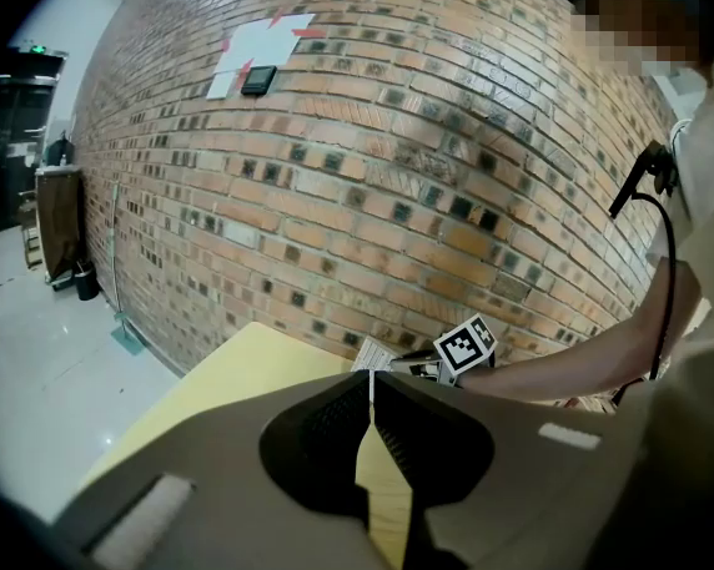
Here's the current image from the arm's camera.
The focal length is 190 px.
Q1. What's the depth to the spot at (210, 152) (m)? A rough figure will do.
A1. 0.41

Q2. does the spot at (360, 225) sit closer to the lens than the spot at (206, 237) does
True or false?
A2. True.

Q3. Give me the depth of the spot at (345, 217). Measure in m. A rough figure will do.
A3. 0.42

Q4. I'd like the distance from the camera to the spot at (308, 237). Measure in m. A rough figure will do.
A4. 0.45

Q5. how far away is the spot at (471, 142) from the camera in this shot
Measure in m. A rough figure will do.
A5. 0.31

